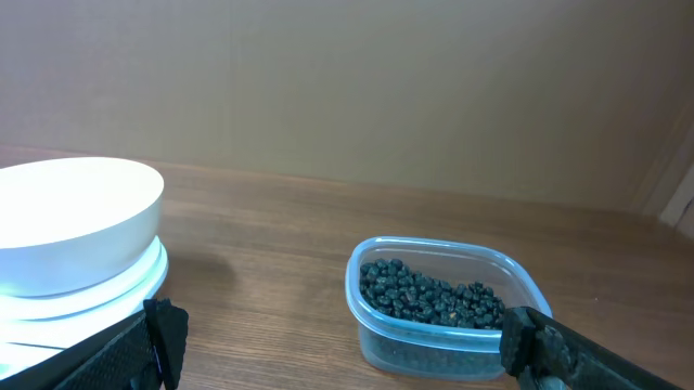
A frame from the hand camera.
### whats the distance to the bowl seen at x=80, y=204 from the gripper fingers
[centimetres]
39.1

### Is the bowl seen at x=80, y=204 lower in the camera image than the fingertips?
no

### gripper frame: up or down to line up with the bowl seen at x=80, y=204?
down

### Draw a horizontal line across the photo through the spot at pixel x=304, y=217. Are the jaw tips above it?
no

